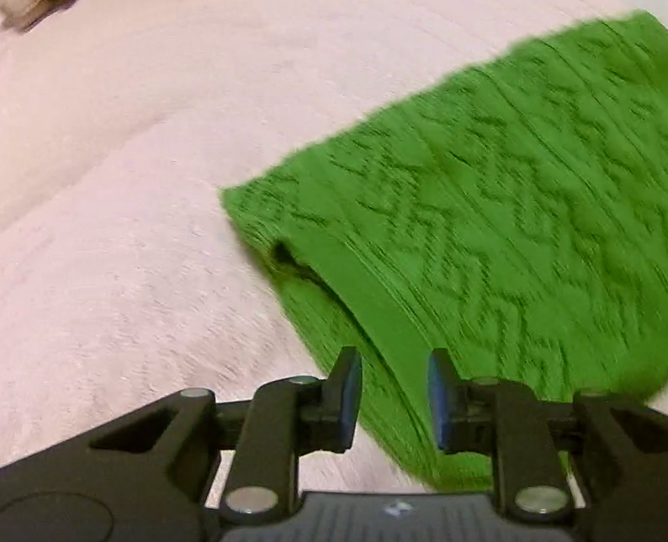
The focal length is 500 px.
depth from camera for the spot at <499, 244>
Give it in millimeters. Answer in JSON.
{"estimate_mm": 284}
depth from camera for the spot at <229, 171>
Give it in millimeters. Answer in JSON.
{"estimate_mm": 383}
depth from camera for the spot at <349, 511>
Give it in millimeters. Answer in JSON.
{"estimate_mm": 63}
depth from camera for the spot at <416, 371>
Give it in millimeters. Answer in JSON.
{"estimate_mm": 257}
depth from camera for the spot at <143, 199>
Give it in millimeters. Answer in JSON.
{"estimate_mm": 387}
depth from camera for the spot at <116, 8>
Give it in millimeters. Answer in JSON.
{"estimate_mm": 548}
